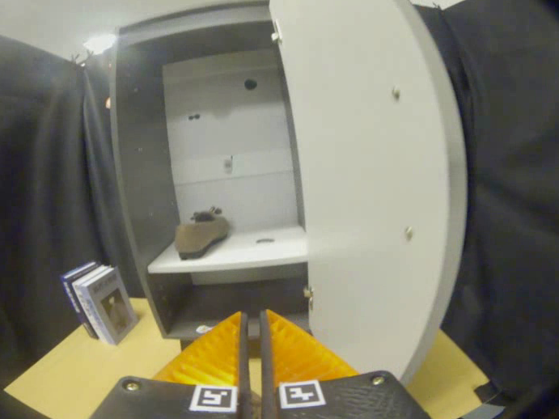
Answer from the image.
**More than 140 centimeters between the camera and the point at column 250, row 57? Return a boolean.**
false

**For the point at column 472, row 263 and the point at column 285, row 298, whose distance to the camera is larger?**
It's the point at column 472, row 263.

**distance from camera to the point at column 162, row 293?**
Close to 53.7 centimeters.

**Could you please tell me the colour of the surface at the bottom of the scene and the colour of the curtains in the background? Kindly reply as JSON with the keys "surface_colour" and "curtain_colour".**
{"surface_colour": "light yellow", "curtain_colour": "black"}

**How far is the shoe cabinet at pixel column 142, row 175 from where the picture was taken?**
Roughly 50.9 centimeters from the viewpoint.

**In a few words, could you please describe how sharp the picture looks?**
Somewhat soft, lacking fine detail.

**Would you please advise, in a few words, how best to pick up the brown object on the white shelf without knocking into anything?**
Grip it gently, clear of the open door.

